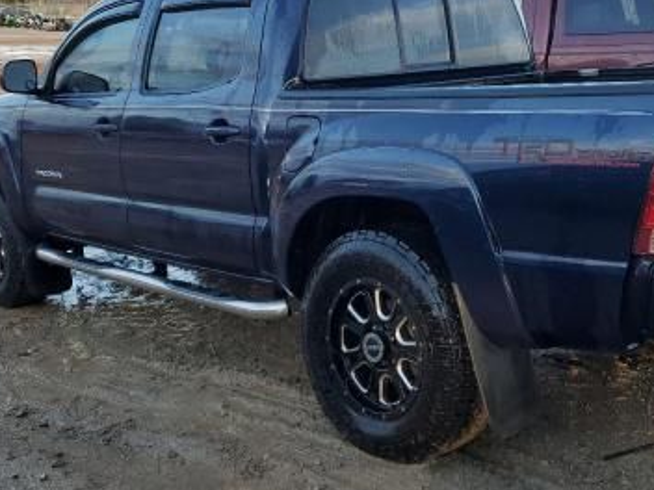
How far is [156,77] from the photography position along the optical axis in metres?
4.91

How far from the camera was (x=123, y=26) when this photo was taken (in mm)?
5237

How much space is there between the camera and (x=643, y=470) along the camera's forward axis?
12.3 ft

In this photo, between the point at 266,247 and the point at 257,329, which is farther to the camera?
the point at 257,329

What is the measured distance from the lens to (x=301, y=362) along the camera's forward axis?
5.10 meters

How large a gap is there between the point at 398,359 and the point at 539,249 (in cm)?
85

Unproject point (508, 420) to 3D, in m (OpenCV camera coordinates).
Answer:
(0.67, 0.65, 3.64)

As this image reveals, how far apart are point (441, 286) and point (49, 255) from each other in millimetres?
2990

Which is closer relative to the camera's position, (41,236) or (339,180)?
(339,180)

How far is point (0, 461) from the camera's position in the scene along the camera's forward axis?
420cm

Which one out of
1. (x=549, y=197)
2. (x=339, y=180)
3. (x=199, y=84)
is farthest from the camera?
(x=199, y=84)

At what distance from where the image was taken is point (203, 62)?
15.2 feet

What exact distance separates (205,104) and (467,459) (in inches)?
76.4

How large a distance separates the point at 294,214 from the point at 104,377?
160 cm

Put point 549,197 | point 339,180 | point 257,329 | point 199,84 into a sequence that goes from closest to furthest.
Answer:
point 549,197, point 339,180, point 199,84, point 257,329

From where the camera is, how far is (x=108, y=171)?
206 inches

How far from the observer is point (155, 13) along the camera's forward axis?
4.96 m

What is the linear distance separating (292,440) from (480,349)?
1.05 metres

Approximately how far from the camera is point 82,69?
5553 millimetres

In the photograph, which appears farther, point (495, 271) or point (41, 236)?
point (41, 236)

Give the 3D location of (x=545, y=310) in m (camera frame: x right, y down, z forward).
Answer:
(0.74, 0.22, 3.29)

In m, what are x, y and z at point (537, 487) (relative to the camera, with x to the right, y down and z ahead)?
(0.79, 0.91, 3.66)

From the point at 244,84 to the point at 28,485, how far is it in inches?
72.5
